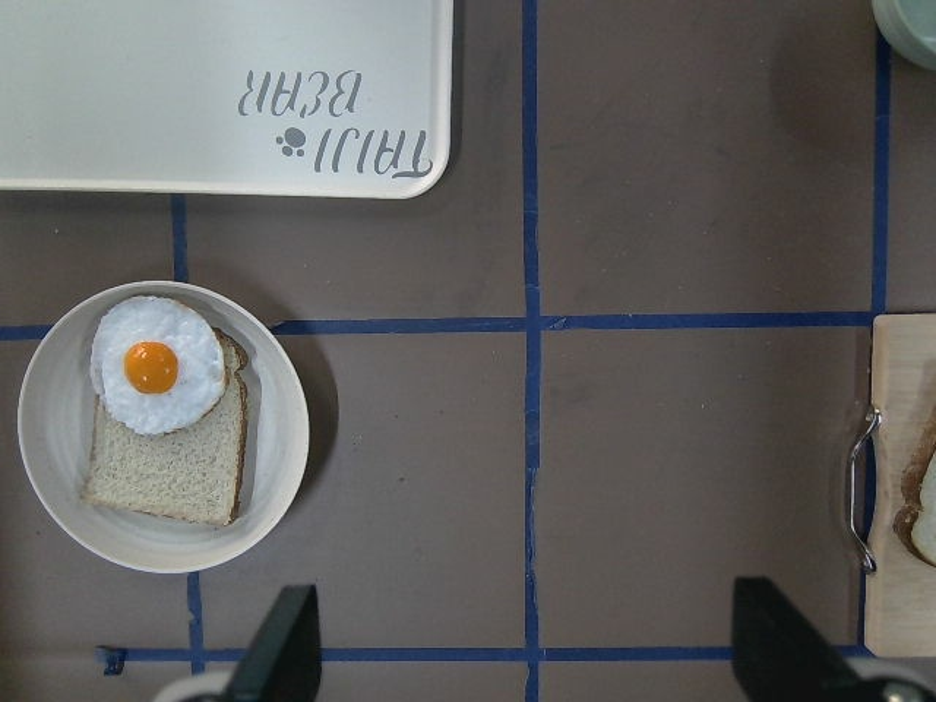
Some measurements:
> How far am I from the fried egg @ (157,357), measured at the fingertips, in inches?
14.3 in
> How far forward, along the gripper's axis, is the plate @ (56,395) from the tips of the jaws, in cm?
30.5 cm
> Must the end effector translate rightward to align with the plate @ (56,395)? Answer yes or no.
no
